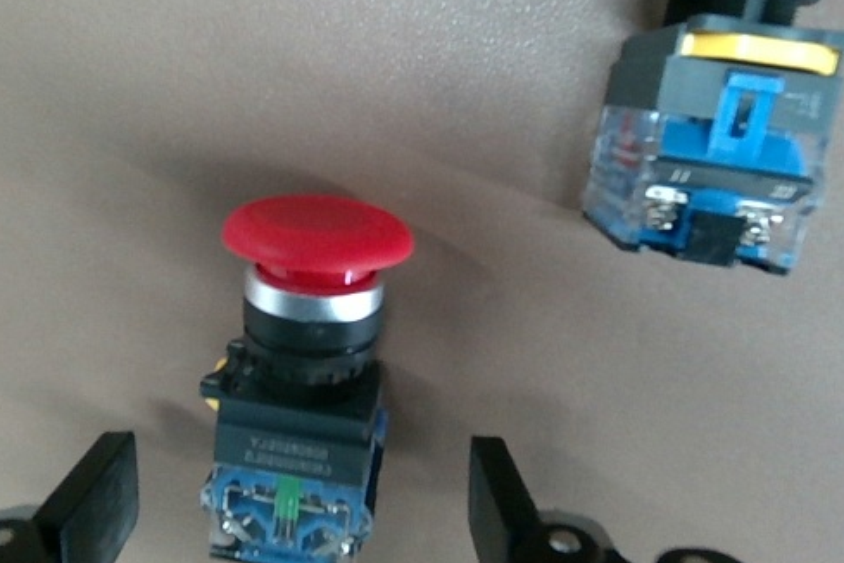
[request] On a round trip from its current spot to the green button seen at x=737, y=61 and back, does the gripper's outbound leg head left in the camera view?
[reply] No.
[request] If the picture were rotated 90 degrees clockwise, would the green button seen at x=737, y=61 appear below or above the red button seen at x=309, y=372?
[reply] Below.
